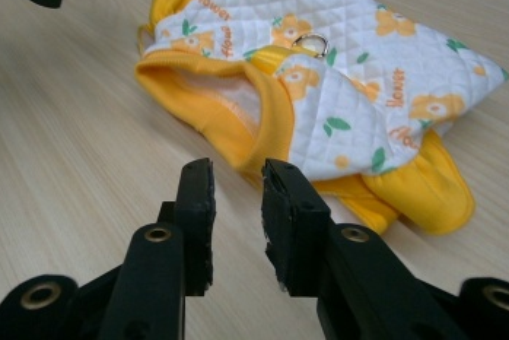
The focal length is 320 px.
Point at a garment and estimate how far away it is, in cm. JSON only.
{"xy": [347, 114], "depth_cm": 17.5}
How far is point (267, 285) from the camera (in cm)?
16.3
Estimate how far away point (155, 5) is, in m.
0.243
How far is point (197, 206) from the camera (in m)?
0.076
